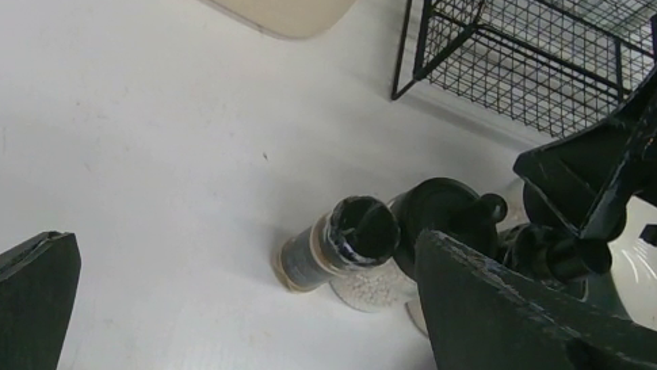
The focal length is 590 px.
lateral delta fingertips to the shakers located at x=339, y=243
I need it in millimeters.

49 mm right, approximately.

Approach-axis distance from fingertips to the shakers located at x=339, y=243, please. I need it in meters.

Around 0.093 m forward.

